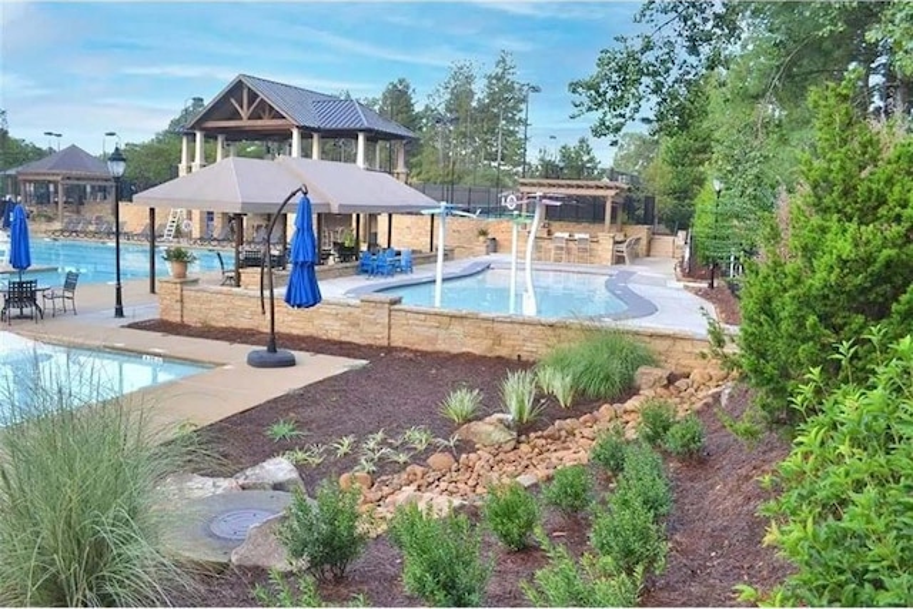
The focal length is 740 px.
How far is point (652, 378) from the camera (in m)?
7.49
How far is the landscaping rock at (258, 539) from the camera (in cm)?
334.4
